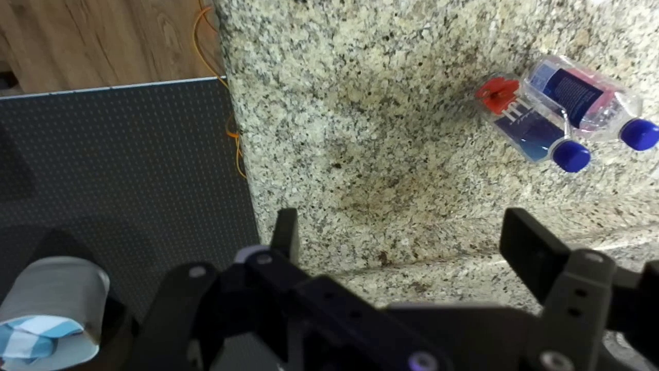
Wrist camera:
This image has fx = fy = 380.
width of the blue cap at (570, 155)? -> 3.4 centimeters
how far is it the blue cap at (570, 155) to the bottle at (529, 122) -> 5.7 centimeters
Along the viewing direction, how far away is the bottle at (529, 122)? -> 42.7 centimeters
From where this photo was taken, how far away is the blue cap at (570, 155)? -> 39.5 centimeters
